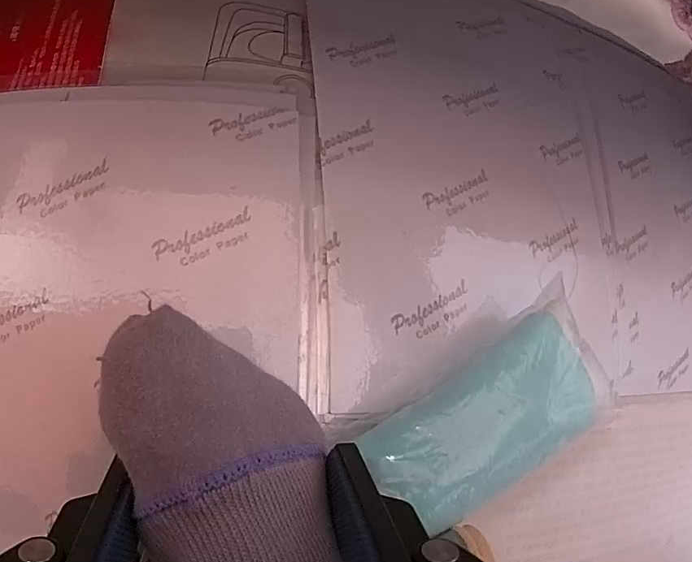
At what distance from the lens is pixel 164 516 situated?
0.087 metres

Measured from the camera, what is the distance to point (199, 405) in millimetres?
101

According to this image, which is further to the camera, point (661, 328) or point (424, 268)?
point (661, 328)

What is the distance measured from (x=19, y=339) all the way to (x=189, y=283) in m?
0.059

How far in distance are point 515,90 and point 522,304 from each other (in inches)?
4.05

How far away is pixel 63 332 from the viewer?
13.7 cm

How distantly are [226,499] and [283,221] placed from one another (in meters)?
0.099

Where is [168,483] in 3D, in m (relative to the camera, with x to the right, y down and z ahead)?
(-0.034, 0.041, 0.090)

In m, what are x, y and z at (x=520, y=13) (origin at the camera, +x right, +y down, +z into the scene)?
(0.102, -0.145, 0.236)

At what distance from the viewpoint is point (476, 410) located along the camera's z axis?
0.491 feet

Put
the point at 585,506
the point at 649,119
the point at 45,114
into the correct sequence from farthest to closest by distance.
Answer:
the point at 649,119
the point at 585,506
the point at 45,114

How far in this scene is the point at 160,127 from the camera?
161mm

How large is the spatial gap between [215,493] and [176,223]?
0.095 metres

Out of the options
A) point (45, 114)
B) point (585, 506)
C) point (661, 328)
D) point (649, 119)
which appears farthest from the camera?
point (649, 119)

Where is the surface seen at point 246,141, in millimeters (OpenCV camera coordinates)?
(-33, -49, 169)

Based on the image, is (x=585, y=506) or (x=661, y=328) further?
(x=661, y=328)

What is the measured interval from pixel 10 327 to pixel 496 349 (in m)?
0.158

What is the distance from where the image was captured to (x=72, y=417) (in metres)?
0.133

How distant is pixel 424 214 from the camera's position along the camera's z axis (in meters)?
0.184

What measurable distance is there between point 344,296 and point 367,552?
99 mm

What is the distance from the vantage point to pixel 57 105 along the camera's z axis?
15.1 centimetres

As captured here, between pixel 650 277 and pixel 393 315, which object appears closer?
pixel 393 315

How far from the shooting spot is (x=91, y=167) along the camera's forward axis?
15.1 centimetres
